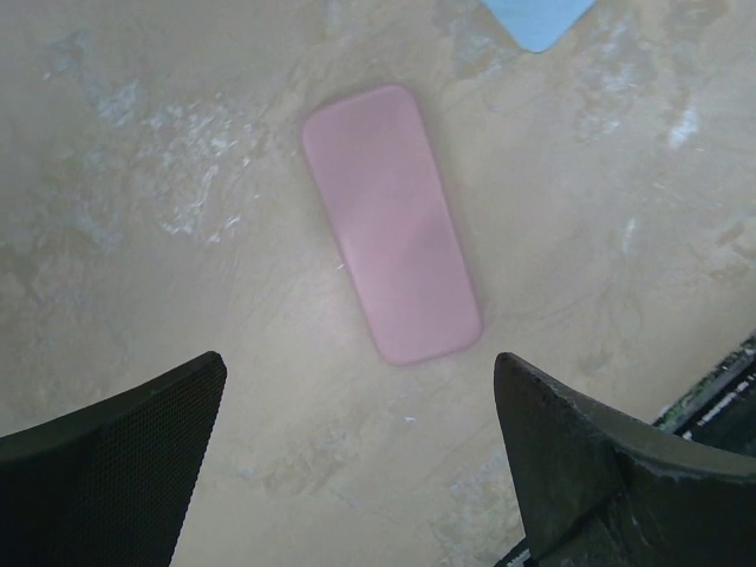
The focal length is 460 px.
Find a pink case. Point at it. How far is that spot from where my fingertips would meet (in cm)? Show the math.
Where the fingertips would meet: pixel (358, 365), depth ≈ 14.8 cm
Pink case: pixel (390, 236), depth ≈ 26.6 cm
Forward = object depth - fingertip depth = 26.6 - 14.8 = 11.8 cm
Right of the fingertips ≈ 1.2 cm
Down from the fingertips ≈ -5.4 cm
Total distance = √(forward² + right² + down²) = √(11.8² + 1.2² + (-5.4)²) = 13.0 cm
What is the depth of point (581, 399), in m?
0.103
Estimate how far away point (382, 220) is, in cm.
26.3
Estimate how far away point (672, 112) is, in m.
0.271
